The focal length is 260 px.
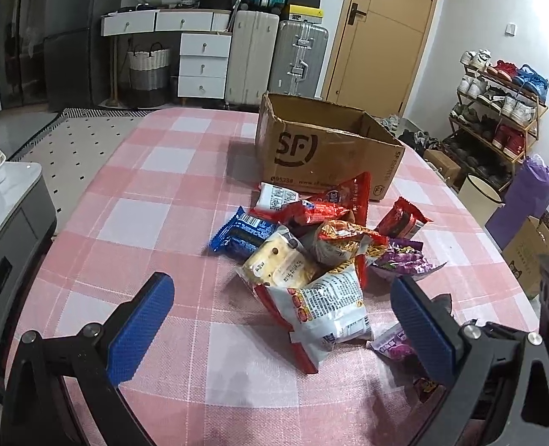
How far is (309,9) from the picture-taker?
5.316 ft

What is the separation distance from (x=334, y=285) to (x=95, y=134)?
213.8 cm

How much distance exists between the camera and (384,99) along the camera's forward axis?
2700 millimetres

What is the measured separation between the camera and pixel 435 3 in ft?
5.890

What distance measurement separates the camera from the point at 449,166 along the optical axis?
178.5 cm

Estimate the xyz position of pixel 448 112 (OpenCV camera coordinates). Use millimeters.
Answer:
(1881, -1156, 2175)

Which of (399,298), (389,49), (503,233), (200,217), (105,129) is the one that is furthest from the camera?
(389,49)

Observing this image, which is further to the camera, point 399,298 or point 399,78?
point 399,78

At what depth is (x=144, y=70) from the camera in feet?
5.795

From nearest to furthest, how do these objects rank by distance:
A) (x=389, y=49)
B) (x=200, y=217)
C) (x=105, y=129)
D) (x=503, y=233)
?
(x=200, y=217)
(x=503, y=233)
(x=105, y=129)
(x=389, y=49)

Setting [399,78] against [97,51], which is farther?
[399,78]

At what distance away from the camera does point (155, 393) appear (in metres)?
0.185

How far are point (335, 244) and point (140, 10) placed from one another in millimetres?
2536

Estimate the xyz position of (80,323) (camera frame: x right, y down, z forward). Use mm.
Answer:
(-212, 115, 210)

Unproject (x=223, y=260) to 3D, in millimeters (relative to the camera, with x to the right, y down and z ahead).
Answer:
(-64, 48, 326)

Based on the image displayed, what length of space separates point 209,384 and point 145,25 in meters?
2.388

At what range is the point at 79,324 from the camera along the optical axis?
210 millimetres

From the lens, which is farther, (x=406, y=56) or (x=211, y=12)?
(x=406, y=56)

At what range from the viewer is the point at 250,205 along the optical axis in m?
0.417

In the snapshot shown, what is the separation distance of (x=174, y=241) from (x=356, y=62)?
2925mm

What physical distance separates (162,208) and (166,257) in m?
0.103

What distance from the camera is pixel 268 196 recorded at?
39.1 centimetres

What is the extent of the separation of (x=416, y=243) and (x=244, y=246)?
260mm
